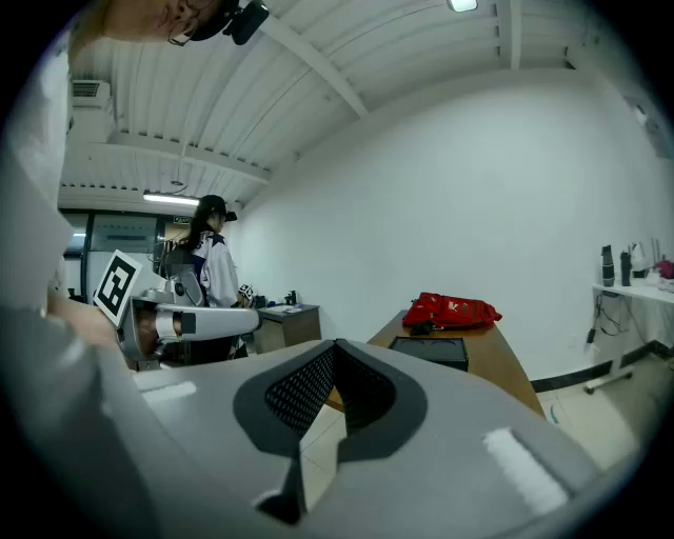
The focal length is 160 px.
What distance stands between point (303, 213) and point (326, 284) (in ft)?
2.91

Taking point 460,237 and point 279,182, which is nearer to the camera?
point 460,237

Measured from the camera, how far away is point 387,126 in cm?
115.0

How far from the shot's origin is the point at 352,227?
141.5cm

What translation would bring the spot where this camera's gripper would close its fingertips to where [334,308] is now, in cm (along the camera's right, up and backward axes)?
(-3.2, -37.8, -147.3)

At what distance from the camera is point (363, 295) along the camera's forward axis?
1.37m

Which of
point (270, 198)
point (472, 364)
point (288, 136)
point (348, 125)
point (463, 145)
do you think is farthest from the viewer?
point (270, 198)

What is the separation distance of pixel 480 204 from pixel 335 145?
4.950 ft

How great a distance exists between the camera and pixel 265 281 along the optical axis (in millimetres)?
2408

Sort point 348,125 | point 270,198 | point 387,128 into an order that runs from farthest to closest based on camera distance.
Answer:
1. point 270,198
2. point 348,125
3. point 387,128

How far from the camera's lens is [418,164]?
1031 mm

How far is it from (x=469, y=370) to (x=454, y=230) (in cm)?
89.6

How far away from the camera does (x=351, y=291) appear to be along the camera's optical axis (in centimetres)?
144.9

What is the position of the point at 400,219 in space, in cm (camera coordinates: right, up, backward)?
(47.9, 36.1, -115.1)

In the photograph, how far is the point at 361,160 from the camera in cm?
132.2

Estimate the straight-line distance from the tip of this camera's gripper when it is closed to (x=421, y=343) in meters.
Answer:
0.50

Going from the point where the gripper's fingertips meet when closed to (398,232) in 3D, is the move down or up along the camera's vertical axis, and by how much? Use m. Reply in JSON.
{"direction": "up", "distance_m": 0.317}

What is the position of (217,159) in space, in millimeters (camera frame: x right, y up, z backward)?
(-1652, 1467, -1623)

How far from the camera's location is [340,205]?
4.874 feet

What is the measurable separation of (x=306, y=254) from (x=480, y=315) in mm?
1634

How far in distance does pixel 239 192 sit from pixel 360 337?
3274 millimetres

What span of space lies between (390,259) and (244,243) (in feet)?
9.41

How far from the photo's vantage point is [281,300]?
2058 millimetres

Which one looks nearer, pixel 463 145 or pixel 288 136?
pixel 463 145

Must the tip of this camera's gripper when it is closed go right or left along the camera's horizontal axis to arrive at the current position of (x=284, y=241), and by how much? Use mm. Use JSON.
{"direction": "left", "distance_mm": 705}

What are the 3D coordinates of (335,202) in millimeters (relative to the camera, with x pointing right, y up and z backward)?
(-28, 637, -1522)

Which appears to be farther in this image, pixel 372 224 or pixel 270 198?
pixel 270 198
